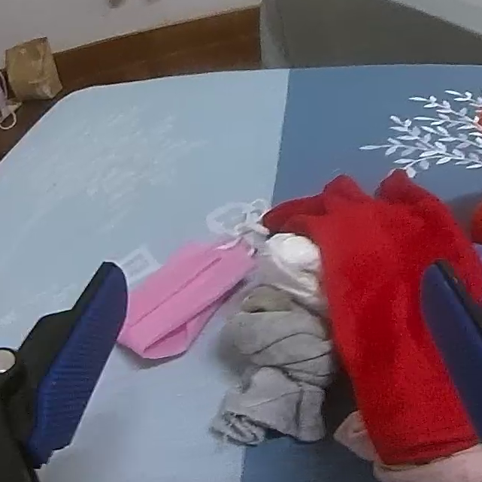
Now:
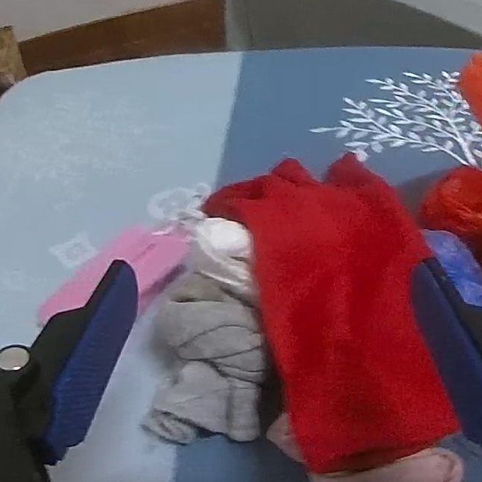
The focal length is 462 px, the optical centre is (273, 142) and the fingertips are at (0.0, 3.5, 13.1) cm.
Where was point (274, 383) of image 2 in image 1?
[341, 386]
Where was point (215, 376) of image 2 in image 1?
[286, 381]
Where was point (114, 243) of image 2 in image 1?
[176, 256]
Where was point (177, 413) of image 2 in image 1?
[249, 416]
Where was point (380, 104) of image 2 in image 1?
[425, 121]
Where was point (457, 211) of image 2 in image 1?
out of view
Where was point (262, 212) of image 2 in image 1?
[328, 227]
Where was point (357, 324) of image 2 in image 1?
[416, 331]
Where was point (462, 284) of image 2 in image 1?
out of view
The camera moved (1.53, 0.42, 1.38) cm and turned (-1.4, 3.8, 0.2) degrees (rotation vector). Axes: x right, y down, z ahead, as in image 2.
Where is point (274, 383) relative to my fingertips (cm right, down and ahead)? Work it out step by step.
Match in image 1: (341, 386)
Lens distortion: too large to triangulate
Estimated depth ≈ 16.0 cm
Right of the camera ≈ 0.0 cm
Down from the camera ≈ 9.2 cm
From the fingertips = (right, down, depth) - fingertips = (0.0, 9.2, 16.0) - (0.0, 3.5, 13.1) = (0.0, 5.7, 2.9) cm
Would the fingertips close on that exact spot? no
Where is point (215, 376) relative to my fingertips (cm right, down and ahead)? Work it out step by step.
Match in image 1: (286, 381)
Lens distortion: too large to triangulate
Estimated depth ≈ 15.3 cm
Right of the camera ≈ -2.1 cm
Down from the camera ≈ 8.6 cm
From the fingertips = (right, down, depth) - fingertips = (-2.1, 8.6, 15.3) - (0.0, 3.5, 13.1) = (-2.1, 5.1, 2.2) cm
Would the fingertips close on that exact spot? no
